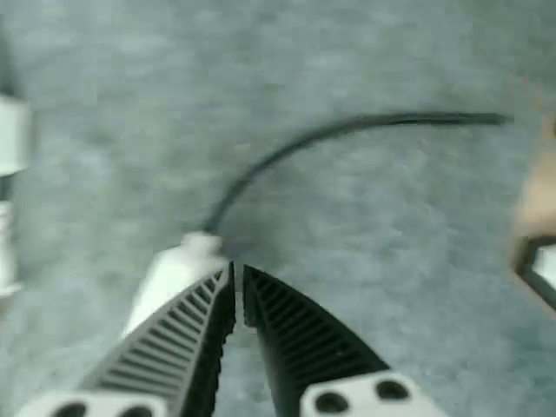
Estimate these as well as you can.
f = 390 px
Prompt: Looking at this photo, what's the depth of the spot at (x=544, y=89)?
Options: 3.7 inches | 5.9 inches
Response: 5.9 inches

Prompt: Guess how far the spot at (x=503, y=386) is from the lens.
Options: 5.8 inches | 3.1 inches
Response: 5.8 inches

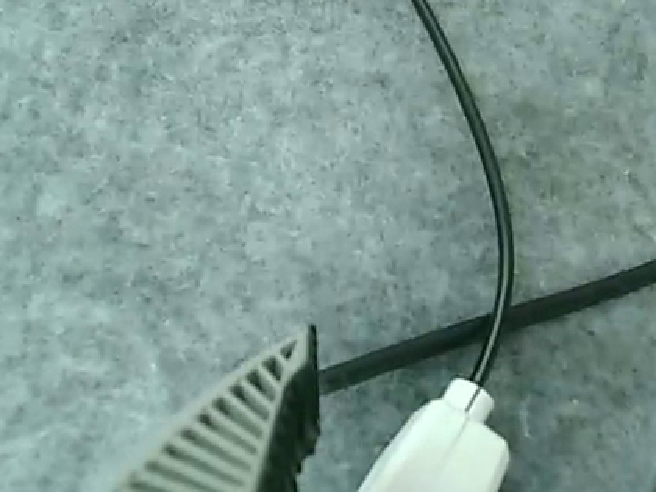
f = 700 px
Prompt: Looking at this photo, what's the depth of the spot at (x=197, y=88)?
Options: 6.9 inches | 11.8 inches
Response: 6.9 inches

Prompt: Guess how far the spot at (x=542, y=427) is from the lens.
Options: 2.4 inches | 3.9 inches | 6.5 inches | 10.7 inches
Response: 6.5 inches

